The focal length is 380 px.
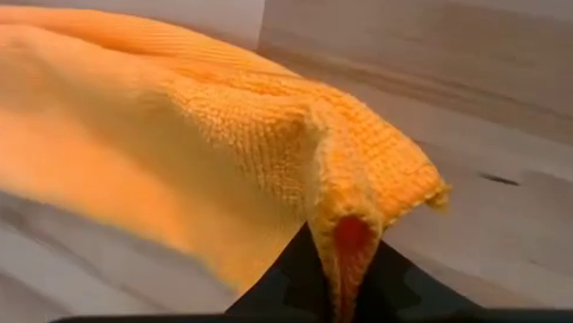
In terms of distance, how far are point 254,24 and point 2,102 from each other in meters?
0.129

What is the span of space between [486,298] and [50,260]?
243 mm

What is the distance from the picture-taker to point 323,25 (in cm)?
13.1

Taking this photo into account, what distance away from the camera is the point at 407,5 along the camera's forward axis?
0.119 metres

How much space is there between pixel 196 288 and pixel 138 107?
0.098 metres

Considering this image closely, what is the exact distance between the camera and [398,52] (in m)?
0.124

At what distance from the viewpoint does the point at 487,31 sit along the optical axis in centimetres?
11.2

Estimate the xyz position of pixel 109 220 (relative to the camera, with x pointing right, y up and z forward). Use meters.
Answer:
(-0.083, -0.028, 0.179)

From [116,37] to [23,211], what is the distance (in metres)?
0.146

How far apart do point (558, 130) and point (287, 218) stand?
9.1cm

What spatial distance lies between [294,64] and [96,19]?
3.36 inches

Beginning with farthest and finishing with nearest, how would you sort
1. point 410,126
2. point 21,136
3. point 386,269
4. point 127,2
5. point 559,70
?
point 21,136, point 127,2, point 410,126, point 559,70, point 386,269

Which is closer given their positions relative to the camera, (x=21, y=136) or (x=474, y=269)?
(x=474, y=269)

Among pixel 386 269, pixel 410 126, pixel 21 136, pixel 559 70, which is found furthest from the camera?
pixel 21 136

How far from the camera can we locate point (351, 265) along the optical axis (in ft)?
0.255

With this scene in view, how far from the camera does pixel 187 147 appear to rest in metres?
0.145

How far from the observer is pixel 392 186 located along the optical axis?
105 millimetres

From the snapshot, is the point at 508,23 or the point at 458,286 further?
the point at 458,286

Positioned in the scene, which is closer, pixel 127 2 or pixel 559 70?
pixel 559 70

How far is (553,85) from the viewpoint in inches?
4.32

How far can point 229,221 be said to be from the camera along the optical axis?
0.509 ft

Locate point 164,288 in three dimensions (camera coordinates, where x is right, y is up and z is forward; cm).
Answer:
(-6.5, -6.8, 20.4)

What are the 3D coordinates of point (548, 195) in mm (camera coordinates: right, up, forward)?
(84, -11, 118)
